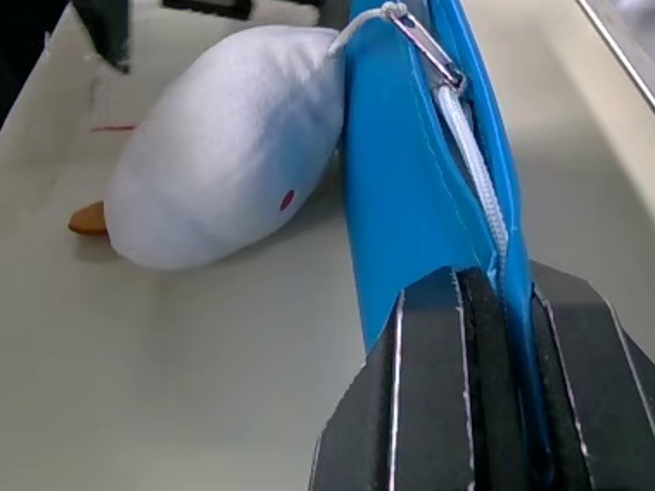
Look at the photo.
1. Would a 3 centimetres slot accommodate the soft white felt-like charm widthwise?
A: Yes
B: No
B
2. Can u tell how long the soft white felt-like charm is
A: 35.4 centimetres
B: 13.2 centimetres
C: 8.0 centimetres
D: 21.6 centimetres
C
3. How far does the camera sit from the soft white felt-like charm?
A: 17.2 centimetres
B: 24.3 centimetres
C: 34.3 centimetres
A
